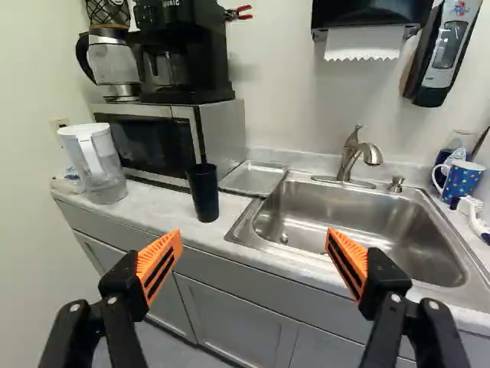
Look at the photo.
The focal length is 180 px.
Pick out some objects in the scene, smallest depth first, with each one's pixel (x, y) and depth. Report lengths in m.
- black paper towel dispenser: [326, 14]; 0.491 m
- black cup: [202, 178]; 0.492 m
- black coffee maker: [179, 47]; 0.625 m
- silver microwave: [159, 143]; 0.664 m
- brushed metal faucet: [353, 149]; 0.713 m
- metal tray: [258, 179]; 0.835 m
- stainless steel sink: [293, 222]; 0.862 m

